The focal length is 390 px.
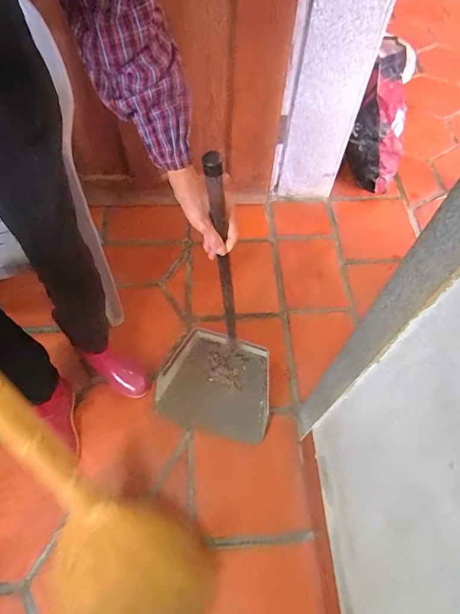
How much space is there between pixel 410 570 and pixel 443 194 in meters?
1.167

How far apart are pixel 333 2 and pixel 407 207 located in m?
0.623

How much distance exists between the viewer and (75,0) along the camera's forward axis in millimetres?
358

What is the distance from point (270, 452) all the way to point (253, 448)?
44 mm

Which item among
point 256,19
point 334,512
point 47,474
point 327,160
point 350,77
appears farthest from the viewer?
point 327,160

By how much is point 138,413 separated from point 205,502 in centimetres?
26.8

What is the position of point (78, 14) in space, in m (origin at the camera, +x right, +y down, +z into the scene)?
(-0.142, -0.275, 0.365)

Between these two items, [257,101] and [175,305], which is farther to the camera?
[175,305]

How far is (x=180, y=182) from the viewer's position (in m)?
0.518

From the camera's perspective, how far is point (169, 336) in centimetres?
102.0

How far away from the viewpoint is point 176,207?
117.4 cm

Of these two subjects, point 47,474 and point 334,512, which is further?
point 334,512

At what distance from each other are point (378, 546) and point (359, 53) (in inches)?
38.47

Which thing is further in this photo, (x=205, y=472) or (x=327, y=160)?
(x=327, y=160)

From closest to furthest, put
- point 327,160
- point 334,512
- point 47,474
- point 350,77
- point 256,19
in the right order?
point 47,474 < point 334,512 < point 256,19 < point 350,77 < point 327,160

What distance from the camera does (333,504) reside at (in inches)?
26.46

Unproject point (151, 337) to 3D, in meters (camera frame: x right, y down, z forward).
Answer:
(-0.207, 0.079, 1.021)

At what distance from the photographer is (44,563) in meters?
0.724

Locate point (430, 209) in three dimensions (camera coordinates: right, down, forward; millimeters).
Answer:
(665, -322, 1287)

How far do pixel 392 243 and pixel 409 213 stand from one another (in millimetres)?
102

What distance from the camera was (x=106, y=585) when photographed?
68.7 centimetres

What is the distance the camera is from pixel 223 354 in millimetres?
973

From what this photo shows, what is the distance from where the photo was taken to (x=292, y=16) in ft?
2.595
